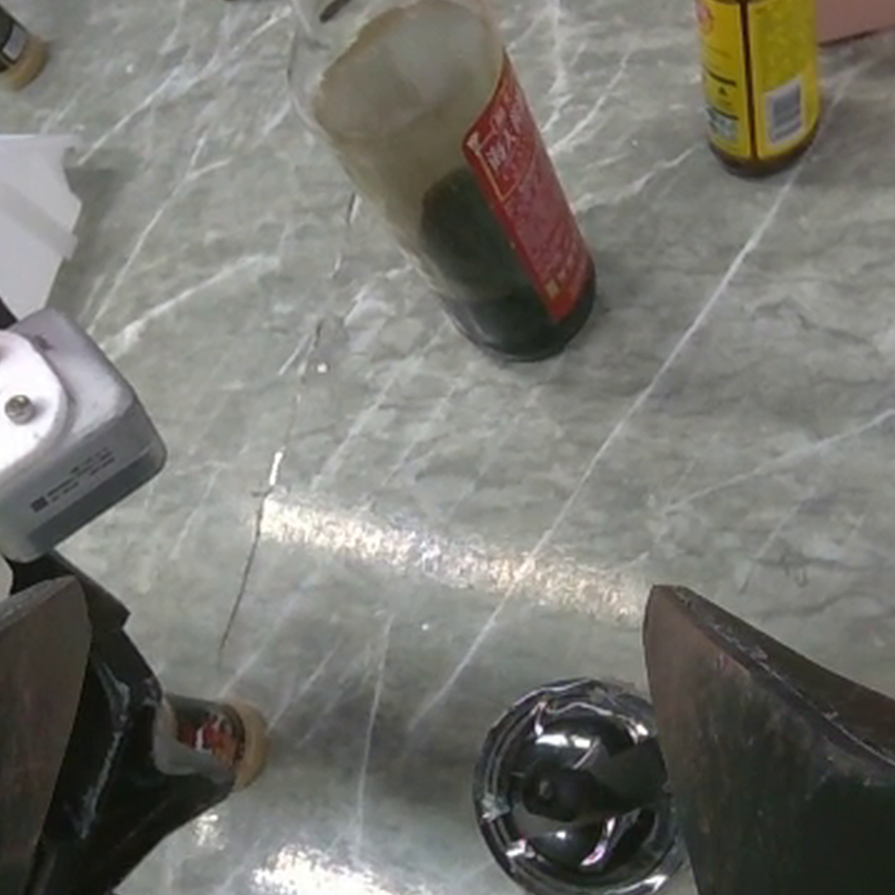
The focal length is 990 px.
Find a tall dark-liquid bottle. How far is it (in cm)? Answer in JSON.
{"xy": [406, 81], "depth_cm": 27.5}
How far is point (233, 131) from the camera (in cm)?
53.7
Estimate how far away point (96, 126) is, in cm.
58.0
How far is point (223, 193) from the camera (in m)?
0.53
